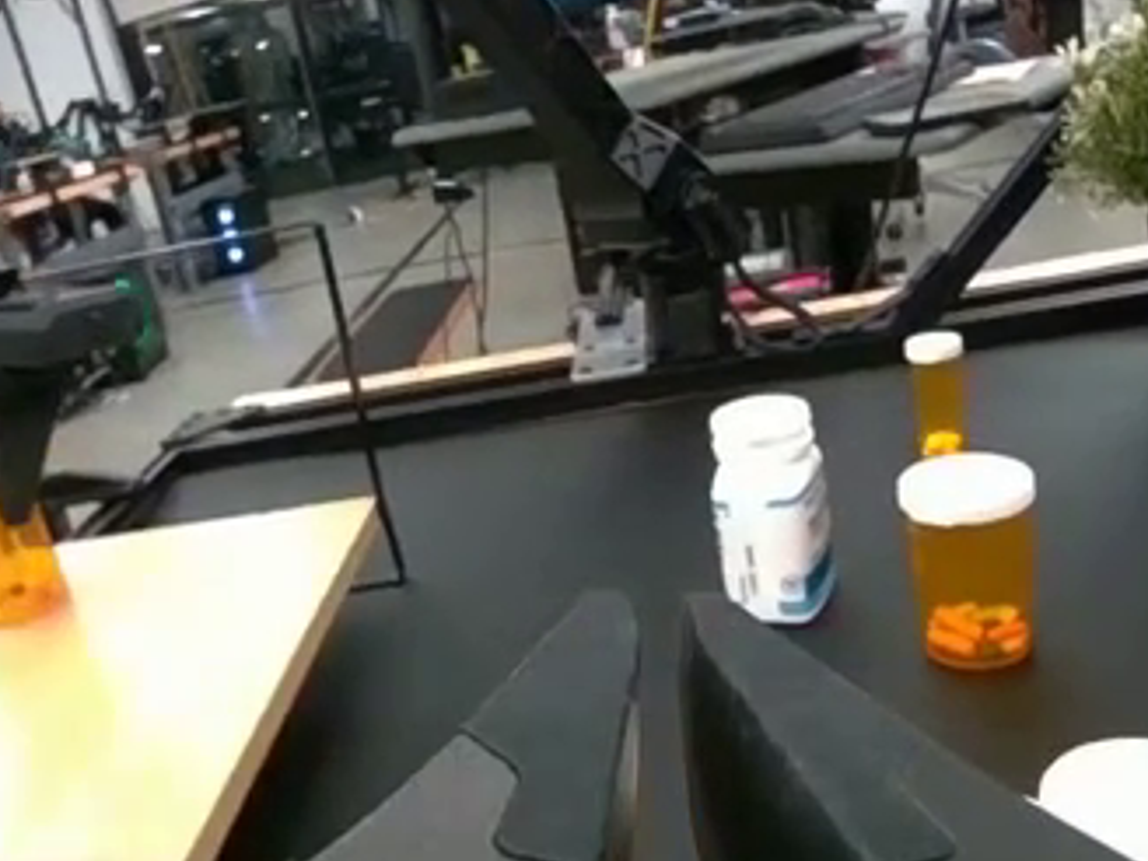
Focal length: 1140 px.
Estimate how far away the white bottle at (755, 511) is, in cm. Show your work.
Real span ≈ 4.3 cm
Opposite edges: (716, 516), (824, 504)
Span in pixels = √((824 − 716)² + (516 − 504)²) = 109 px
Distance from the camera = focal length × real span ÷ span in pixels = 1140 × 4.3 ÷ 109 = 45.0 cm
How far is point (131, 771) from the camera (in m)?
0.37
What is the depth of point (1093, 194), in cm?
61.2
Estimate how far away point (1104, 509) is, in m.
0.49
